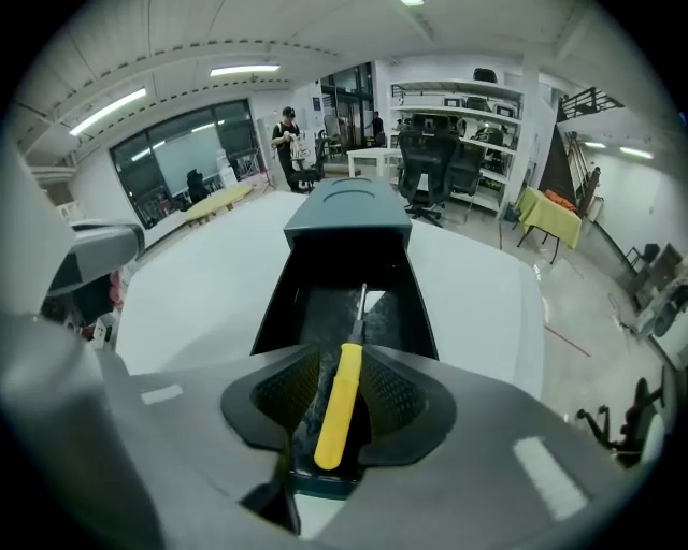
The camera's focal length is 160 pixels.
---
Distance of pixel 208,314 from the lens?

18.9 cm.

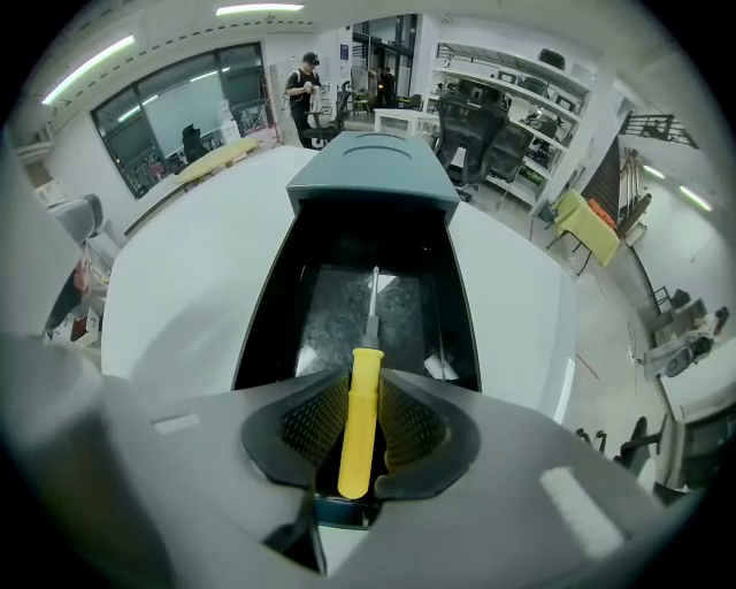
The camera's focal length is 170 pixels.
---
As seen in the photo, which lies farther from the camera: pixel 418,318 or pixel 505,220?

I'd go with pixel 505,220.

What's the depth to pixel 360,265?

Its depth is about 17.0 cm.

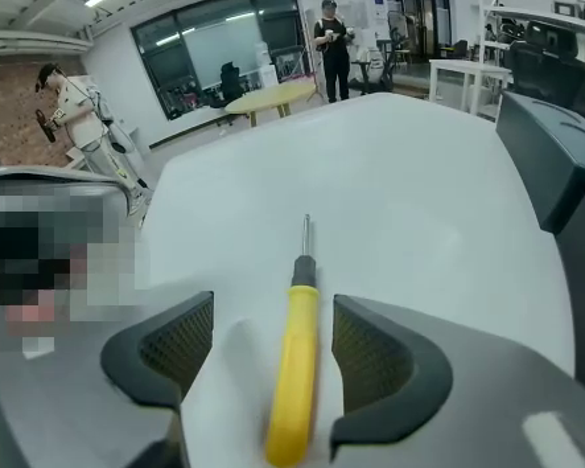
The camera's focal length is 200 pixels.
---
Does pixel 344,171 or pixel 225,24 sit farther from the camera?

Pixel 225,24 is deeper.

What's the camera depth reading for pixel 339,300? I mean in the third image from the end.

Roughly 18.7 cm.

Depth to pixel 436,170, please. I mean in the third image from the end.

Pixel 436,170 sits about 119.4 cm away.

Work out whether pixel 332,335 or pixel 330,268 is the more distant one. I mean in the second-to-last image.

That's pixel 330,268.

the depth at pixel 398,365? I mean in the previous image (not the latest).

About 12.6 cm from the camera.

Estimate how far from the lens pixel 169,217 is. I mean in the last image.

Its depth is about 23.3 cm.

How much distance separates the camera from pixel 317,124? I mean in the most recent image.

Close to 35.2 cm.

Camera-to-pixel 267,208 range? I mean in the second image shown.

I'd estimate 23.6 cm.

